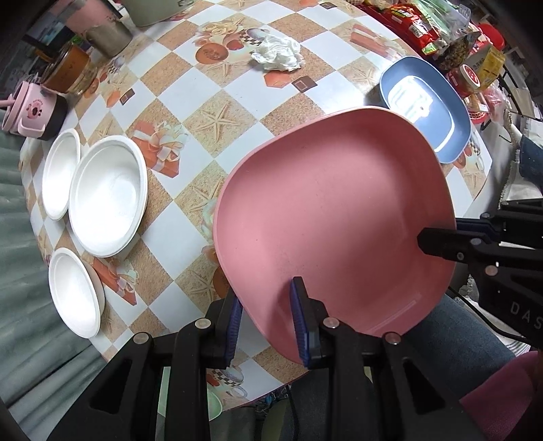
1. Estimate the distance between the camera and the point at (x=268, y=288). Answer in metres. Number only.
0.131
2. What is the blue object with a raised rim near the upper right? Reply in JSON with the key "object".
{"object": "blue dish"}
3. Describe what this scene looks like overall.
A table with a checked, starfish-and-shell patterned cover is seen from above, with a large pink dish held in front of it by a black gripper. White bowls sit on the left, and a blue dish and a crumpled white piece of paper or tissue are toward the top. Colourful packets are gathered in the top right corner, and grey-green curtain-like fabric hangs at the left.
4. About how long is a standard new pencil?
A standard new pencil is about 19 centimetres long.
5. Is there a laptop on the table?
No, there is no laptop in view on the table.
